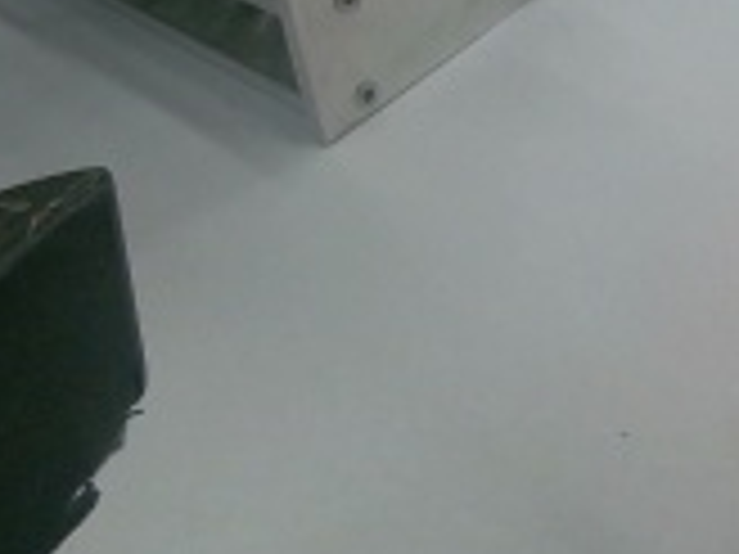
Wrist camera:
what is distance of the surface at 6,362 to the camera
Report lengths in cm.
The range from the camera to the surface at 6,362 is 7.5 cm.

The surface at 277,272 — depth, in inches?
From where the picture was taken, the surface at 277,272 is about 9.5 in away.

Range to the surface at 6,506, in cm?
Along the camera's viewing axis, the surface at 6,506 is 7.5 cm out.

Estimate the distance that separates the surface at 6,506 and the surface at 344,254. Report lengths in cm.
The straight-line distance between the surface at 6,506 and the surface at 344,254 is 16.8 cm.

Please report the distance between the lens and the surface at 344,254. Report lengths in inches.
From where the picture was taken, the surface at 344,254 is about 9.5 in away.

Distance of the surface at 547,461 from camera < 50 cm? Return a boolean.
True

